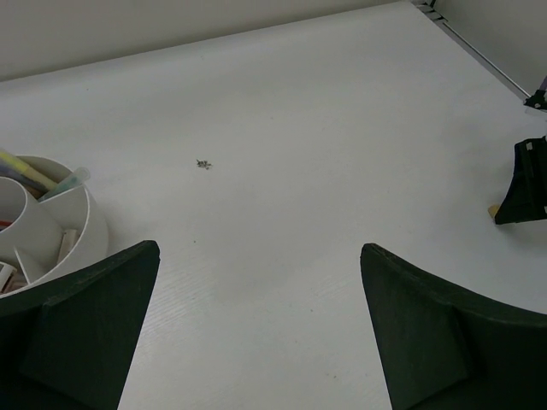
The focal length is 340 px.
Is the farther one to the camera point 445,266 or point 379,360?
point 445,266

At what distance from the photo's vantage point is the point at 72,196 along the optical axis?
32.6cm

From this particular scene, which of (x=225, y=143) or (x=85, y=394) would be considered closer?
(x=85, y=394)

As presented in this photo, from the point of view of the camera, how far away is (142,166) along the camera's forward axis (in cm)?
45.6

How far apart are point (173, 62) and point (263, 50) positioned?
16.5 cm

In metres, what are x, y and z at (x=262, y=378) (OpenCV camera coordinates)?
(-0.008, 0.176, 0.347)

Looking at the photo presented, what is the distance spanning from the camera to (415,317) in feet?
0.303

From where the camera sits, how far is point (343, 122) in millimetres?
543

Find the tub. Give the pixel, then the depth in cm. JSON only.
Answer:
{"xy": [92, 232], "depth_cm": 32.6}

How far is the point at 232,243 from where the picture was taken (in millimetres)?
417

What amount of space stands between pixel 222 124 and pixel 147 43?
0.686ft

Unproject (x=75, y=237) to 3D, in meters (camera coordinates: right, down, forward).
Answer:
(-0.210, 0.030, 0.357)

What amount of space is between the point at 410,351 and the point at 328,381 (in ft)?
0.965

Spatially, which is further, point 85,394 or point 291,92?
point 291,92

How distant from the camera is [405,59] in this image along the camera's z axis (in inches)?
25.60

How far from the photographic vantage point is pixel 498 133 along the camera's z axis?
1.896 ft

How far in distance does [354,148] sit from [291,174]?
0.387 feet

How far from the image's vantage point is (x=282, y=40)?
0.629 meters
